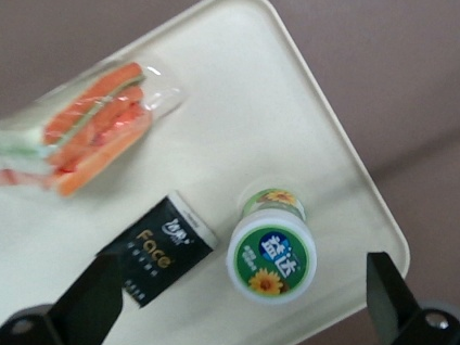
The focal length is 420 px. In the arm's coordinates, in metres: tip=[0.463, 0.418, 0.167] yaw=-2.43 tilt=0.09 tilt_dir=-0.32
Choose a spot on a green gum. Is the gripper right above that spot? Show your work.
Green gum: at (272, 258)
Spot straight below the gripper: (273, 170)
Offset right in the picture ≈ 0.003 m
Offset up in the picture ≈ -0.037 m
Picture right, in the arm's axes = (cos(yaw), sin(yaw)) = (cos(-2.43), sin(-2.43)) = (-0.757, -0.653)
Picture up, in the arm's axes = (-sin(yaw), cos(yaw)) = (0.653, -0.757)
Move = offset right * picture right + offset up * picture up = 0.003 * (-0.757, -0.653) + (-0.037) * (0.653, -0.757) = (-0.026, 0.026) m
Target = tip + move = (0.463, 0.418) + (-0.026, 0.026) = (0.437, 0.444) m
Length of the move = sqrt((-0.026)^2 + 0.026^2) = 0.037 m
Lined up (within 0.02 m)? 0.037 >= 0.02, so no
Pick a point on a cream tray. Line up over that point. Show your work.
Cream tray: at (323, 124)
Spot straight below the gripper: (273, 170)
Offset right in the picture ≈ 0.040 m
Offset up in the picture ≈ 0.036 m
Picture right, in the arm's axes = (cos(yaw), sin(yaw)) = (cos(-2.43), sin(-2.43)) = (-0.757, -0.653)
Picture up, in the arm's axes = (-sin(yaw), cos(yaw)) = (0.653, -0.757)
Move = offset right * picture right + offset up * picture up = 0.040 * (-0.757, -0.653) + 0.036 * (0.653, -0.757) = (-0.007, -0.053) m
Target = tip + move = (0.463, 0.418) + (-0.007, -0.053) = (0.456, 0.365) m
Length of the move = sqrt((-0.007)^2 + (-0.053)^2) = 0.053 m
Lined up to begin with (within 0.02 m)? 0.053 >= 0.02, so no
